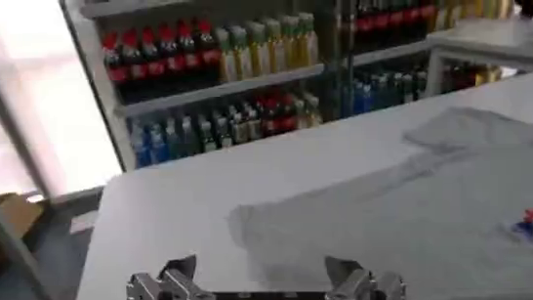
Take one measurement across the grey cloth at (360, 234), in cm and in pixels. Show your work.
Real size ≈ 30.9 cm
Endpoints: (232, 234), (507, 234)
Apparent size = 507 − 232 = 275 px
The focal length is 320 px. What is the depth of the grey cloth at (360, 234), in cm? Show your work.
Distance from the camera = focal length × real size ÷ apparent size = 320 × 30.9 ÷ 275 = 36.0 cm
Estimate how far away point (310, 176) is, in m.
0.509
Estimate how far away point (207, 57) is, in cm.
126.7
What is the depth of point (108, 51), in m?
1.207
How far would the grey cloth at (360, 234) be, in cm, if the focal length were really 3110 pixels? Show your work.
Distance from the camera = focal length × real size ÷ apparent size = 3110 × 30.9 ÷ 275 = 349.5 cm
